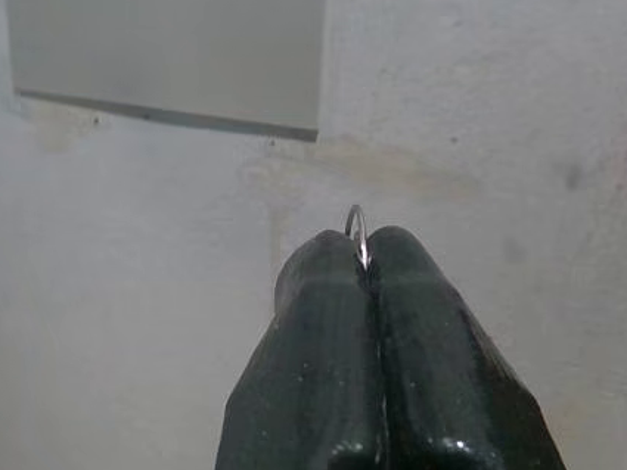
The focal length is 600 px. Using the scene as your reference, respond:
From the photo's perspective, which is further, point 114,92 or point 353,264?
point 114,92

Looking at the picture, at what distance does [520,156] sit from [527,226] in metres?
0.05

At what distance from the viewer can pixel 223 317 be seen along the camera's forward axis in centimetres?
52.1

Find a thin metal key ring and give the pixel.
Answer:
(356, 235)

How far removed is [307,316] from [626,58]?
34.1 centimetres

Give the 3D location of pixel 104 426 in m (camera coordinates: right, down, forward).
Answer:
(-0.223, 0.204, 0.637)

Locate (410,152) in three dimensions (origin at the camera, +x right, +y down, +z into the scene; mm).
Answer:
(66, -56, 407)

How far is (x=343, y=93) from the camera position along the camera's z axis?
41.0cm

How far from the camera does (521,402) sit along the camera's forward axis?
2.50 inches

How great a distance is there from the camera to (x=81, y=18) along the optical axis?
0.47 meters

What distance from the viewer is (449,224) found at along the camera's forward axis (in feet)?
1.36

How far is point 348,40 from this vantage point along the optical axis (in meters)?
0.40

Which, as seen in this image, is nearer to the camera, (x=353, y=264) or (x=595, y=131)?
(x=353, y=264)

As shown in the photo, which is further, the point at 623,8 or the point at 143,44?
the point at 143,44

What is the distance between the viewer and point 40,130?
20.71 inches

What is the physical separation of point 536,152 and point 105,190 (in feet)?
1.16

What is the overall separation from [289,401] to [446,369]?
0.02 meters

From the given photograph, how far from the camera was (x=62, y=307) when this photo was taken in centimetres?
59.6
